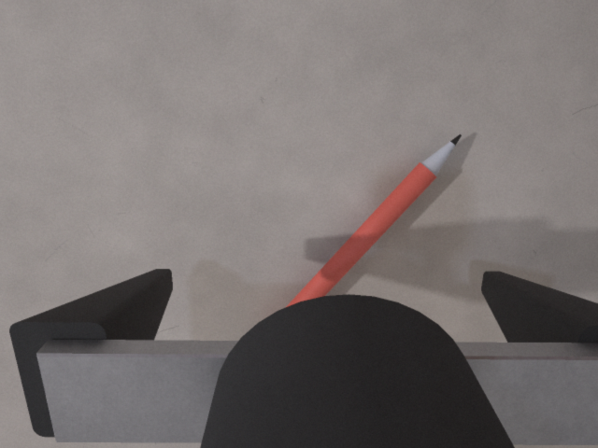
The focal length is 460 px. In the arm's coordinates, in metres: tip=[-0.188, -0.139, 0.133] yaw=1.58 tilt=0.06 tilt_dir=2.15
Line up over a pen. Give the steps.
Pen: at (376, 225)
Where the gripper would land: (318, 243)
Error right in the image ≈ 0.022 m
Error up in the image ≈ 0.011 m
Image right, in the arm's axes = (cos(yaw), sin(yaw)) = (cos(1.58), sin(1.58)) = (-0.009, 1.000)
Image up, in the arm's axes = (-sin(yaw), cos(yaw)) = (-1.000, -0.009)
Move = error right × image right + error up × image up = 0.022 × (-0.009, 1.000) + 0.011 × (-1.000, -0.009) = (-0.011, 0.022) m
New position = tip + move = (-0.188, -0.139) + (-0.011, 0.022) = (-0.199, -0.117) m
Distance to move = √((-0.011)² + 0.022²) = 0.025 m
Lined up before moving (within 0.02 m)? 0.025 ≥ 0.02, so no
